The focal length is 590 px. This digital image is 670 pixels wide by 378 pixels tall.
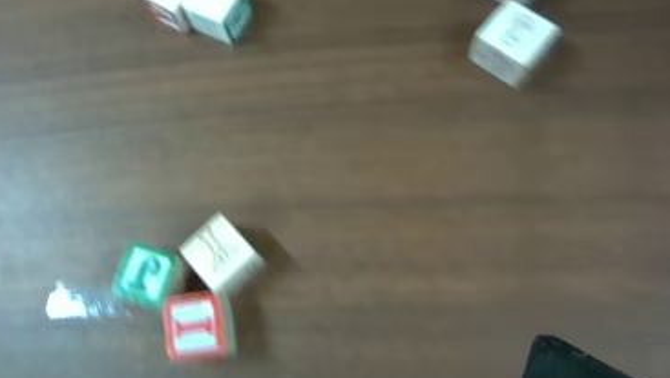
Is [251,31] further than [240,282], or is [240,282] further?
[251,31]

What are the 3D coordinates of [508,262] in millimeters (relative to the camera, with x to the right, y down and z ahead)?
(88, 37, 330)

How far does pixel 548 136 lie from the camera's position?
34.6cm

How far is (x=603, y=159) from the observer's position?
1.120 feet

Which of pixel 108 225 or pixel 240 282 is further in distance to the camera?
pixel 108 225

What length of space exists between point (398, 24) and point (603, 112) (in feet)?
0.403

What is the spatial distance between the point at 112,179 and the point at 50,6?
145 mm

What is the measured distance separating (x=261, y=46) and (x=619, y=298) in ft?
0.784

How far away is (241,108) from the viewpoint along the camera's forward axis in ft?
1.179

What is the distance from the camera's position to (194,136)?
0.357 meters

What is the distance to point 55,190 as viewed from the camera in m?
0.352

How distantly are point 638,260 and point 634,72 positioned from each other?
10.4 cm

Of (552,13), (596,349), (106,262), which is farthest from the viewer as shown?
(552,13)

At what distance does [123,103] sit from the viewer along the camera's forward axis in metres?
0.365

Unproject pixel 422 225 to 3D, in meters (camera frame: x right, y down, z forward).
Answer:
(0.046, 0.019, 0.336)

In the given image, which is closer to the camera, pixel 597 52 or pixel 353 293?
pixel 353 293

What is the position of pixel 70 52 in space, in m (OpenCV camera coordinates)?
(-0.180, -0.093, 0.377)

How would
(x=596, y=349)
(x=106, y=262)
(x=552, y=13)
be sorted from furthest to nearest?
(x=552, y=13), (x=106, y=262), (x=596, y=349)

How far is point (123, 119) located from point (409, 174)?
7.09 inches

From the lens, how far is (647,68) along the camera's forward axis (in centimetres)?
35.3

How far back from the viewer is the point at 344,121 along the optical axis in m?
0.354

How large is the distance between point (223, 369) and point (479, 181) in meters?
0.172

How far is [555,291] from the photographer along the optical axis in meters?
0.325
